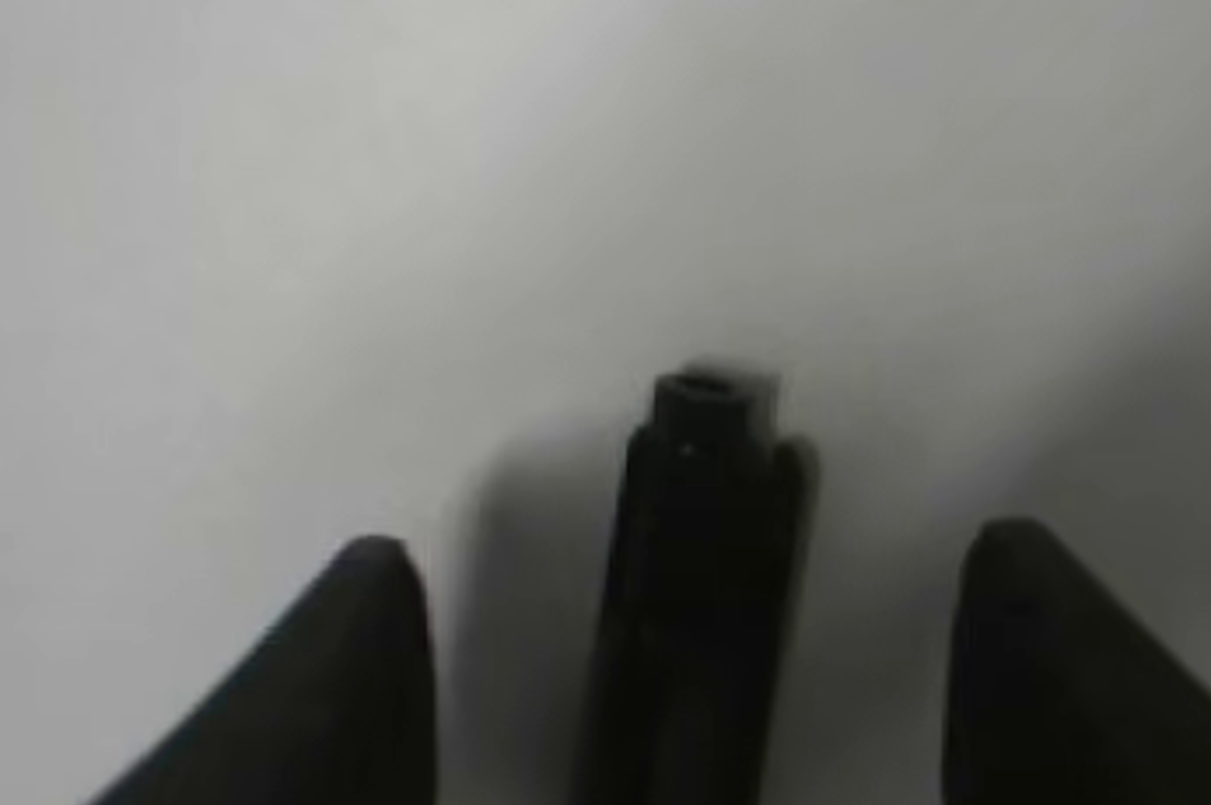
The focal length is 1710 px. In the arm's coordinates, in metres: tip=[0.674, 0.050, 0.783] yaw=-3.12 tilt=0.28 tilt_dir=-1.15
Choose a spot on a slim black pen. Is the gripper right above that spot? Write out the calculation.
Slim black pen: pixel (666, 761)
Where the gripper would land: (701, 636)
Error right in the picture ≈ -0.002 m
Error up in the picture ≈ -0.010 m
Picture right, in the arm's axes = (cos(yaw), sin(yaw)) = (cos(-3.12), sin(-3.12)) = (-1.000, -0.022)
Picture up, in the arm's axes = (-sin(yaw), cos(yaw)) = (0.022, -1.000)
Move = error right × picture right + error up × picture up = -0.002 × (-1.000, -0.022) + (-0.010) × (0.022, -1.000) = (0.002, 0.010) m
Target = tip + move = (0.674, 0.050) + (0.002, 0.010) = (0.676, 0.060) m
Length of the move = √(0.002² + 0.010²) = 0.010 m
Lined up (within 0.02 m)? 0.010 < 0.02, so yes
